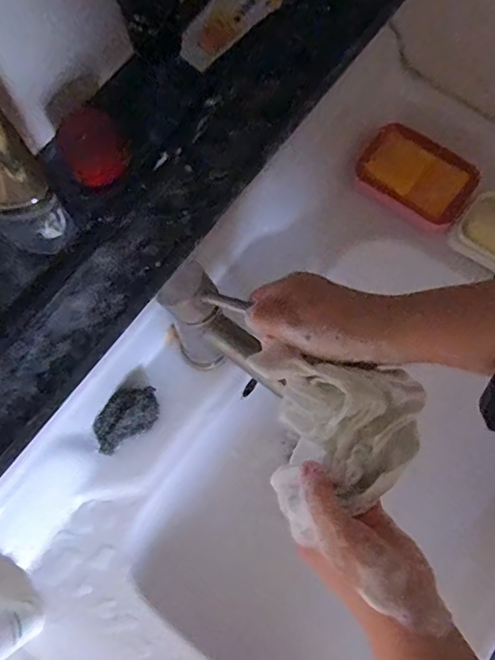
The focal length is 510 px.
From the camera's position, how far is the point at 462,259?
1.972ft

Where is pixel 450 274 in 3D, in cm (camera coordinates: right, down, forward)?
(23.8, -6.5, 60.7)

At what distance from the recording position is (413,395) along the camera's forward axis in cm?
36.6

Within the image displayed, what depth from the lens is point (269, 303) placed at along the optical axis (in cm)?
36.1

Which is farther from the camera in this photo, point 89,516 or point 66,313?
point 89,516

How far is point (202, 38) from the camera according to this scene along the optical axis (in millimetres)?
299

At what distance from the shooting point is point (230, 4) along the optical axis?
0.998ft

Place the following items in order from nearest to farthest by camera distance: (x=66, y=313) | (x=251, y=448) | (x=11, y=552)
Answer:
(x=66, y=313), (x=11, y=552), (x=251, y=448)

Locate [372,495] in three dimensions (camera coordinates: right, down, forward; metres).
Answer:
(0.089, 0.117, 0.356)

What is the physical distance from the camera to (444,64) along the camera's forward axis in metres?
0.601

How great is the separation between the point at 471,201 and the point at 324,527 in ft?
1.433

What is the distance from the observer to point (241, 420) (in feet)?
2.220

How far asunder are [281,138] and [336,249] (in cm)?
33.6

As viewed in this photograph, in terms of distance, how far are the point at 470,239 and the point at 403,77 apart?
210 millimetres

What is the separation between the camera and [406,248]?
0.616 meters

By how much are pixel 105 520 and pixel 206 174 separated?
0.396 metres

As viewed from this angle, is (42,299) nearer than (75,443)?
Yes

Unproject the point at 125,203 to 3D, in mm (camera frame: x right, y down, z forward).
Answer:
(-64, -66, 275)

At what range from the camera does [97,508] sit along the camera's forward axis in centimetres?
52.9

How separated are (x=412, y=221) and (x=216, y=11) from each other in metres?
0.382

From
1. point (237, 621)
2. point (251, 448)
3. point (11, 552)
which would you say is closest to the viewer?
point (11, 552)

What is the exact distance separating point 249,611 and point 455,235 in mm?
491

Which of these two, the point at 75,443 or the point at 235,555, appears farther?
the point at 235,555
